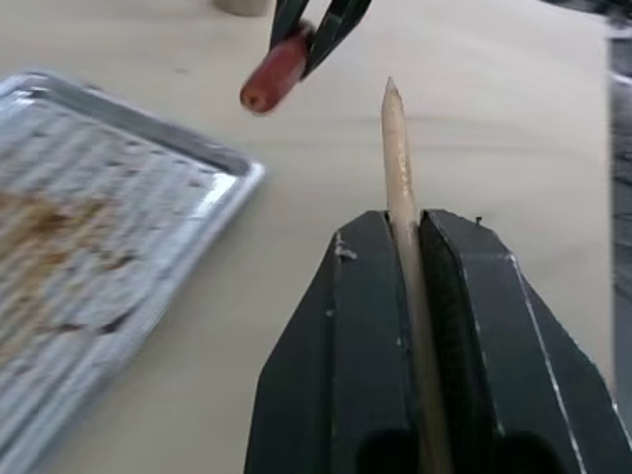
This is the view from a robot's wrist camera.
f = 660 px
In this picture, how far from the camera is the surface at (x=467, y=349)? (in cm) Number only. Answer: 6.7
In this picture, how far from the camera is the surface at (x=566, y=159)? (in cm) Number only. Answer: 42.2
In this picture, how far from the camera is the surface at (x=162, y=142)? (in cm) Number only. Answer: 33.1
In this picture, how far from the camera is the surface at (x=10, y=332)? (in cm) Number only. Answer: 22.5
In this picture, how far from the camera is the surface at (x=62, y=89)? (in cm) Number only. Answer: 34.2
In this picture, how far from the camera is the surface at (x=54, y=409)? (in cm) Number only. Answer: 20.5
